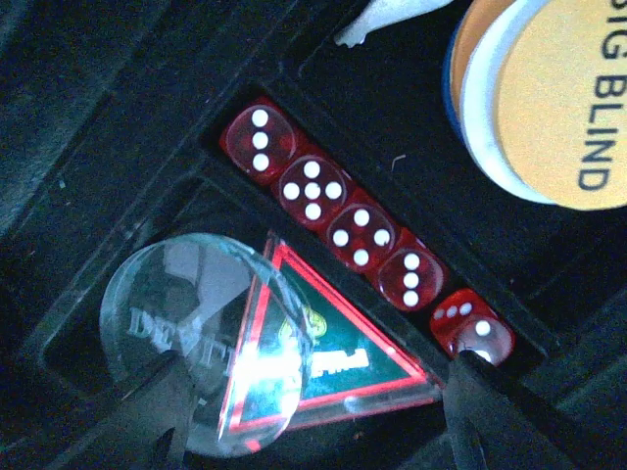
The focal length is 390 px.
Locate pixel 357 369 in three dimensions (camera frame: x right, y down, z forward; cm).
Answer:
(1.2, 3.9, 11.1)

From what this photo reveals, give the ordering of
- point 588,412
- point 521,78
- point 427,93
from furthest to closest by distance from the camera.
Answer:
point 588,412
point 427,93
point 521,78

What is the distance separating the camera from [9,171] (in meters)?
0.105

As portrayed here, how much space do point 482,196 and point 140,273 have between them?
9.4cm

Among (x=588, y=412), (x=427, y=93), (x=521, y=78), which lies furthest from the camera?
(x=588, y=412)

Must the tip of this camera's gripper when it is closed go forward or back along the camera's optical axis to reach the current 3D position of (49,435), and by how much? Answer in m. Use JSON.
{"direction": "back", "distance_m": 0.040}

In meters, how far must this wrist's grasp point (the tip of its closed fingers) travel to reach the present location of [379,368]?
0.024

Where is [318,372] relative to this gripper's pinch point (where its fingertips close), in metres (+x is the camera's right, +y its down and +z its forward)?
(0.000, 0.007, 0.017)

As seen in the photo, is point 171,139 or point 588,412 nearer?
point 171,139

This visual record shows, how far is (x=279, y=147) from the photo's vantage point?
0.090m

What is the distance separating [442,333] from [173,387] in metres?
0.068

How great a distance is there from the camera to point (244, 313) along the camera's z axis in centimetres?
10.2

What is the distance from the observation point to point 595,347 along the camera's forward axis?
0.373 feet

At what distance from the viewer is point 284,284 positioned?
0.101 meters

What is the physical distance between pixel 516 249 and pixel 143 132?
0.107 meters

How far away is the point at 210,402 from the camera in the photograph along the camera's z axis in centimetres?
10.6

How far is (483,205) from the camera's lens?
106mm

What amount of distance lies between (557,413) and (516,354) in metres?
0.044

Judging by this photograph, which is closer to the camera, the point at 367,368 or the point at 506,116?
the point at 506,116

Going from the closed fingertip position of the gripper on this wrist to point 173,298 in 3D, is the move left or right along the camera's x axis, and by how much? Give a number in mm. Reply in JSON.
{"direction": "left", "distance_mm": 38}

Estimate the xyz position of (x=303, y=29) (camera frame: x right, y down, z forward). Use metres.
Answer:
(-0.002, -0.044, 0.082)

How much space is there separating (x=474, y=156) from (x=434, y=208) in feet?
0.072

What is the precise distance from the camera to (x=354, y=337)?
10.9 centimetres

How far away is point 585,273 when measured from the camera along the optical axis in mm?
103

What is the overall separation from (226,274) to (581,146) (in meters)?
0.087

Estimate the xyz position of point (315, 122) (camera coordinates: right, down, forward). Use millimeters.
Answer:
(0, -26, 90)
